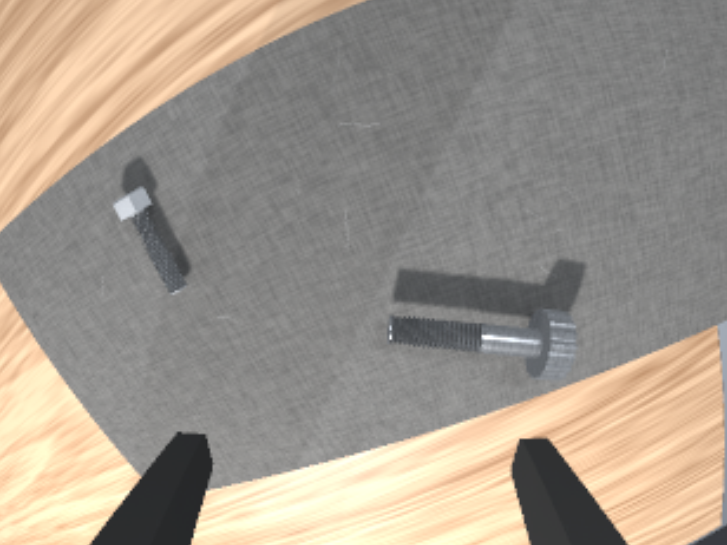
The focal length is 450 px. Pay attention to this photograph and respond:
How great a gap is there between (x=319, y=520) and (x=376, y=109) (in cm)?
29.3

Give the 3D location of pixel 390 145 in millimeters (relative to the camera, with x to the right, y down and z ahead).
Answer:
(13, -62, 215)

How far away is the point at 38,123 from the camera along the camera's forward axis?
0.210 metres

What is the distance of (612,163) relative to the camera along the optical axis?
212 millimetres

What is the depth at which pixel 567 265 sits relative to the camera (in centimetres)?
23.3

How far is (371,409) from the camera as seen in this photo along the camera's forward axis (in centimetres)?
27.2

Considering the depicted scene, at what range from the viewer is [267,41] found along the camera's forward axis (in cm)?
19.8

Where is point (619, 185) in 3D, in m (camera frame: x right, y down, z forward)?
(0.137, -0.051, 0.215)

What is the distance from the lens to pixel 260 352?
0.259 metres

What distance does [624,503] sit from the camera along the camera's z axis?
0.998 feet

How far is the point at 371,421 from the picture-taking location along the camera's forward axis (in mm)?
275

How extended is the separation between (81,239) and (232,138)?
11.4 cm
